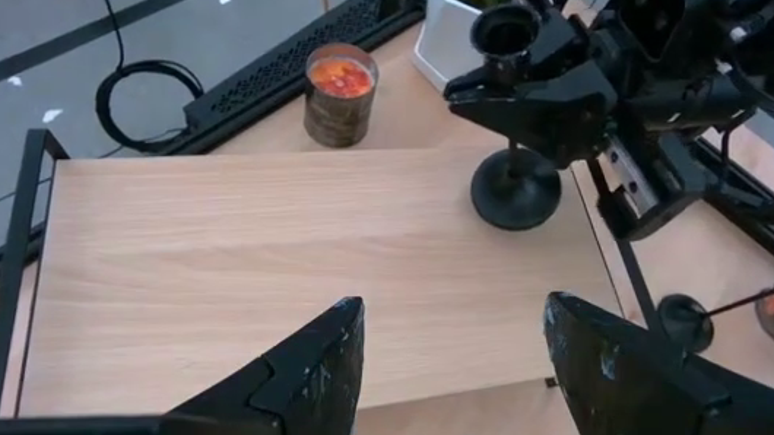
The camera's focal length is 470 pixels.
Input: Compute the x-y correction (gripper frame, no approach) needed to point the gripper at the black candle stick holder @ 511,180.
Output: right: 70 mm, then down: 36 mm
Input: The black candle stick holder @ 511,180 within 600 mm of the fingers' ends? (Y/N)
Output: Y
